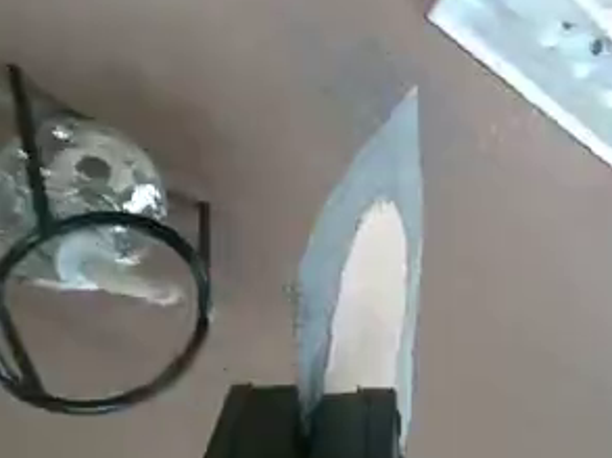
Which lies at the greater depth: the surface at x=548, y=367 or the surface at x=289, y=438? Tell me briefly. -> The surface at x=548, y=367 is deeper.
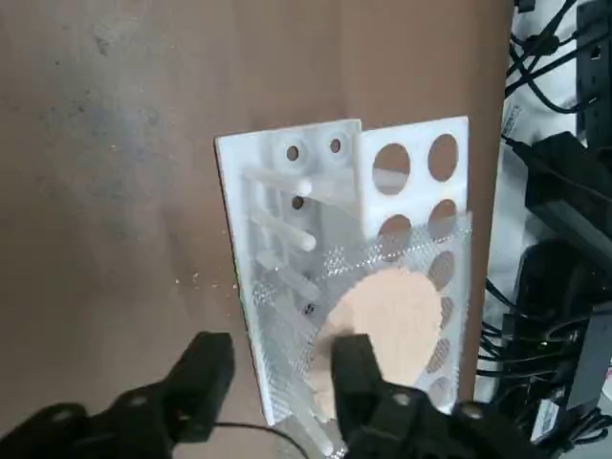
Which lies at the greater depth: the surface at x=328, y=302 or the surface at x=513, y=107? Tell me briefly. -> The surface at x=513, y=107 is deeper.
